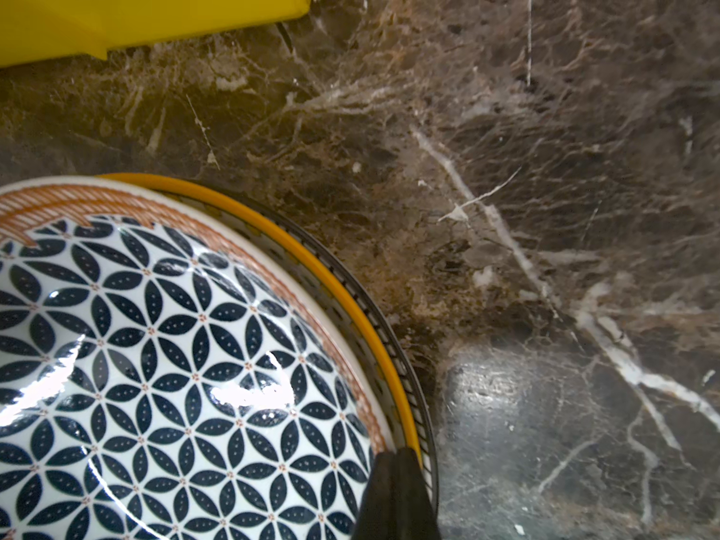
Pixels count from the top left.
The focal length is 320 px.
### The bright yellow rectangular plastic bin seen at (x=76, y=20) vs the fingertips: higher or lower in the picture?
Higher.

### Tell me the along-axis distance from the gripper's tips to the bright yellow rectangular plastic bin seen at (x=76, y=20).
9.1 centimeters.

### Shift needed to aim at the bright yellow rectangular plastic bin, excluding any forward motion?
Left 11.9 centimeters; up 11.6 centimeters.

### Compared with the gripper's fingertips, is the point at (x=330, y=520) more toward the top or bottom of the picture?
Bottom.

